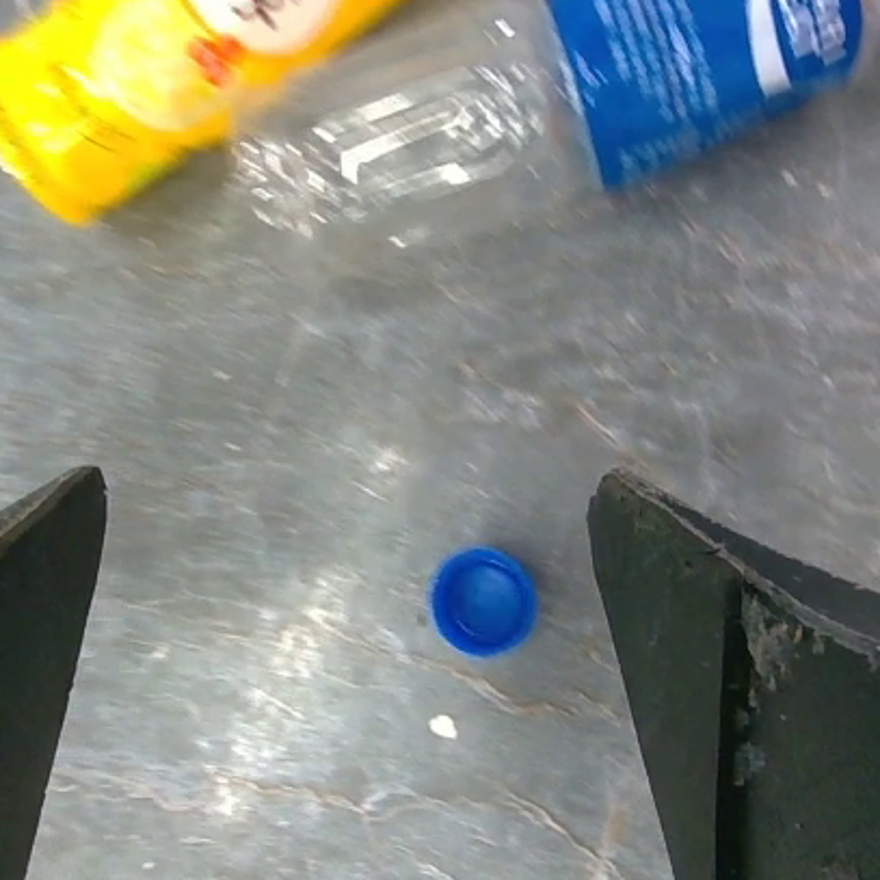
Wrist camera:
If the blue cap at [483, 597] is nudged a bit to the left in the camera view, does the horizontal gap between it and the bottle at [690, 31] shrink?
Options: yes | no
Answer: no
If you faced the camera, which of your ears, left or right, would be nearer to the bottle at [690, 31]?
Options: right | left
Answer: left
